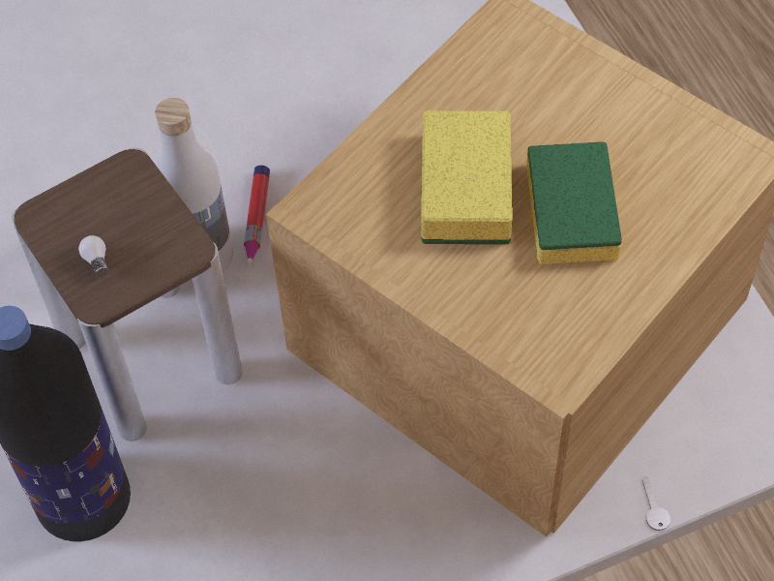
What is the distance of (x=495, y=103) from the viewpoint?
1427 mm

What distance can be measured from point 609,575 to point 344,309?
101.8 centimetres

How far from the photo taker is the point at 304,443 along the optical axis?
150.8 centimetres

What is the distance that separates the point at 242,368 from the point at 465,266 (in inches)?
12.28

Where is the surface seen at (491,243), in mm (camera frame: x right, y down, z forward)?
(87, -39, 1345)

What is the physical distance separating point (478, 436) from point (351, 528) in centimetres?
15.7

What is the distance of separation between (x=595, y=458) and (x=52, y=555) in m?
0.493

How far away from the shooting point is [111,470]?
140.7 centimetres

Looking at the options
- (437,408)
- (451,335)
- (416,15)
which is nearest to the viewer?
(451,335)

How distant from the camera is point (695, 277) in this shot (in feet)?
4.402

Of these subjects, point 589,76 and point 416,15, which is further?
point 416,15

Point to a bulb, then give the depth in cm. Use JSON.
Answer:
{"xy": [94, 254], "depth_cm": 135.2}

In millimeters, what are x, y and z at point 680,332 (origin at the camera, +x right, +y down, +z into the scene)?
(257, 37, 1416)

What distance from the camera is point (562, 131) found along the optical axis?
140.8cm

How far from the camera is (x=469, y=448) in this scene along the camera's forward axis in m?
1.429

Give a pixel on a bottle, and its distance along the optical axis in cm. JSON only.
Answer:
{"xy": [57, 432], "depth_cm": 129.2}

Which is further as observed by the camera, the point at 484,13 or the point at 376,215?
the point at 484,13

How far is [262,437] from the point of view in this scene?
4.965ft

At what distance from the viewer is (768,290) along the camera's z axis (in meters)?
2.516
